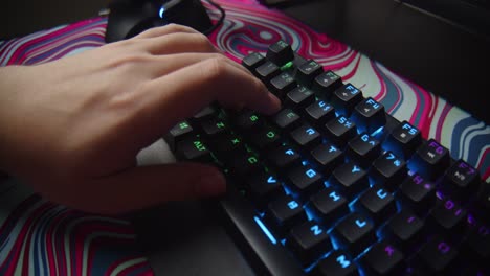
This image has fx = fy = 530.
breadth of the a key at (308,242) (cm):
1.8
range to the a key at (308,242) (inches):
8.2
